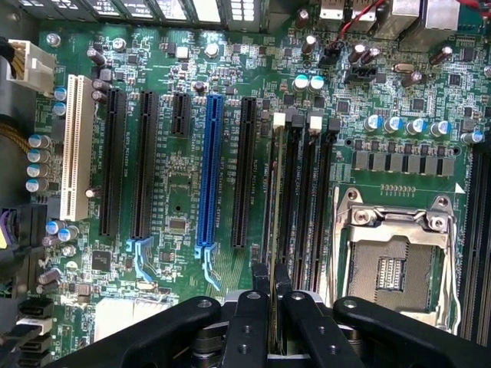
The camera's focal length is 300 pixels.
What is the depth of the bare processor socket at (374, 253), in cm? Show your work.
Actual span ≈ 7.6 cm
Endpoints: (331, 248), (454, 263)
Span in pixels = √((454 - 331)² + (263 - 248)²) = 124 px
Distance from the camera = focal length × actual span / span in pixels = 300 × 7.6 / 124 = 18.4 cm
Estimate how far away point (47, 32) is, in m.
0.186
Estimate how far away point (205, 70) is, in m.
0.186
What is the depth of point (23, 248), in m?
0.170
